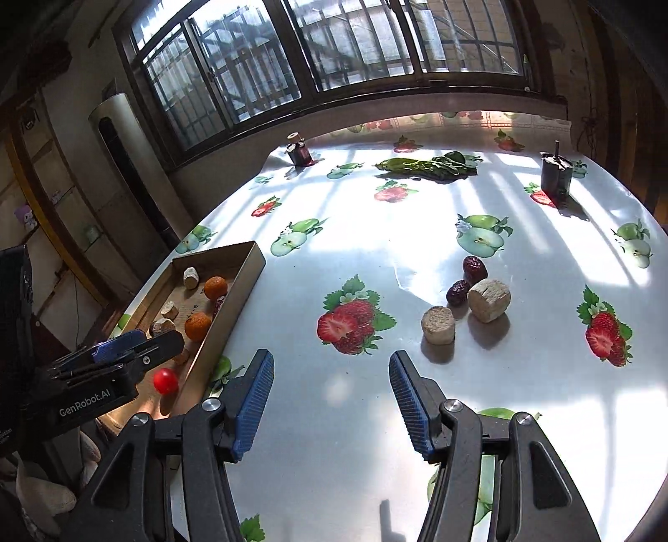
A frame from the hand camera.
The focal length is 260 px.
point (416, 372) observed depth ... 9.6 cm
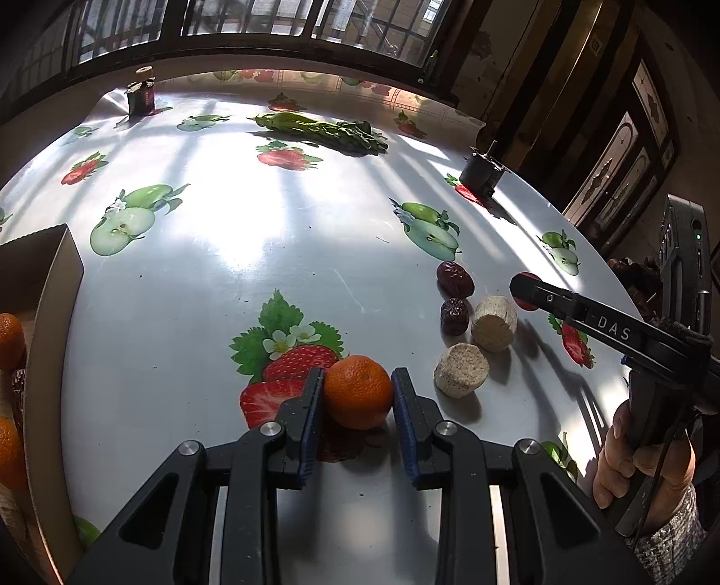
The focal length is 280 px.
point (332, 492) observed depth ... 9.9 cm
